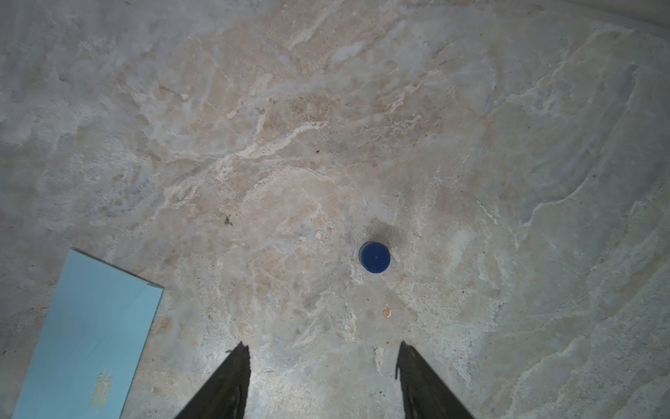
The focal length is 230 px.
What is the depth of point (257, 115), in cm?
23.9
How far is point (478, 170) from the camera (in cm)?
22.2
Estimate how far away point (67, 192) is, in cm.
25.1
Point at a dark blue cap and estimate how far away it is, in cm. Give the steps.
Pixel: (373, 254)
Opposite edges: (358, 257), (390, 257)
Apparent span = 390 − 358 = 32 px
Real span ≈ 2.7 cm
Distance = focal length × real span / apparent span = 230 × 2.7 / 32 = 19.4 cm
